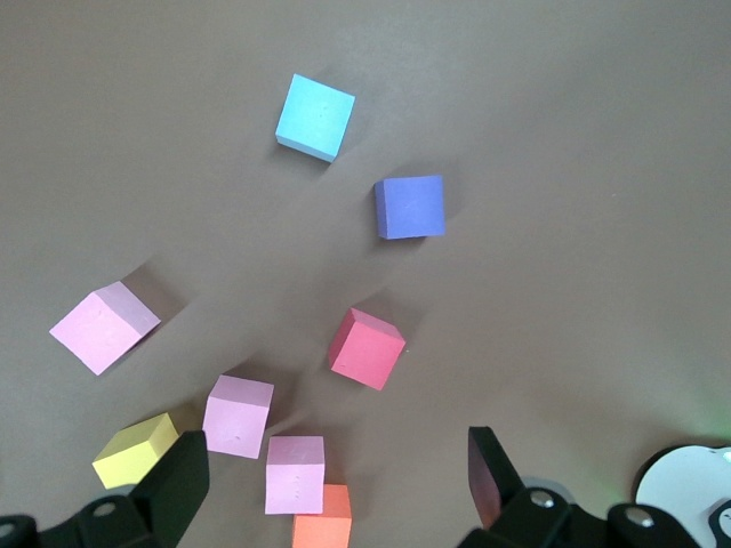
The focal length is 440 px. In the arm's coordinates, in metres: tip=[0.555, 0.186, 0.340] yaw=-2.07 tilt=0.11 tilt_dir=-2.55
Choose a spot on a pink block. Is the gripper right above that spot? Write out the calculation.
Pink block: pixel (110, 320)
Going straight down, the gripper lands at: (326, 279)
Offset right in the picture ≈ -0.209 m
Offset up in the picture ≈ -0.022 m
Picture right, in the arm's axes = (cos(yaw), sin(yaw)) = (cos(-2.07), sin(-2.07)) = (-0.479, -0.878)
Picture up, in the arm's axes = (-sin(yaw), cos(yaw)) = (0.878, -0.479)
Move = offset right · picture right + offset up · picture up = -0.209 · (-0.479, -0.878) + (-0.022) · (0.878, -0.479) = (0.081, 0.194) m
Goal = tip + move = (0.555, 0.186) + (0.081, 0.194) = (0.636, 0.380) m
Distance to move = √(0.081² + 0.194²) = 0.210 m
Lined up (within 0.02 m)? 0.210 ≥ 0.02, so no
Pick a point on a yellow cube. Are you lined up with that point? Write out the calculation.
Yellow cube: pixel (138, 445)
Going straight down, the gripper lands at: (326, 279)
Offset right in the picture ≈ -0.196 m
Offset up in the picture ≈ -0.154 m
Picture right, in the arm's axes = (cos(yaw), sin(yaw)) = (cos(-2.07), sin(-2.07)) = (-0.479, -0.878)
Picture up, in the arm's axes = (-sin(yaw), cos(yaw)) = (0.878, -0.479)
Move = offset right · picture right + offset up · picture up = -0.196 · (-0.479, -0.878) + (-0.154) · (0.878, -0.479) = (-0.041, 0.246) m
Goal = tip + move = (0.555, 0.186) + (-0.041, 0.246) = (0.514, 0.432) m
Distance to move = √((-0.041)² + 0.246²) = 0.249 m
Lined up (within 0.02 m)? 0.249 ≥ 0.02, so no
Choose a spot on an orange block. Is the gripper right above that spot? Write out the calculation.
Orange block: pixel (326, 530)
Going straight down, the gripper lands at: (326, 279)
Offset right in the picture ≈ -0.011 m
Offset up in the picture ≈ -0.275 m
Picture right, in the arm's axes = (cos(yaw), sin(yaw)) = (cos(-2.07), sin(-2.07)) = (-0.479, -0.878)
Picture up, in the arm's axes = (-sin(yaw), cos(yaw)) = (0.878, -0.479)
Move = offset right · picture right + offset up · picture up = -0.011 · (-0.479, -0.878) + (-0.275) · (0.878, -0.479) = (-0.236, 0.141) m
Goal = tip + move = (0.555, 0.186) + (-0.236, 0.141) = (0.319, 0.327) m
Distance to move = √((-0.236)² + 0.141²) = 0.275 m
Lined up (within 0.02 m)? 0.275 ≥ 0.02, so no
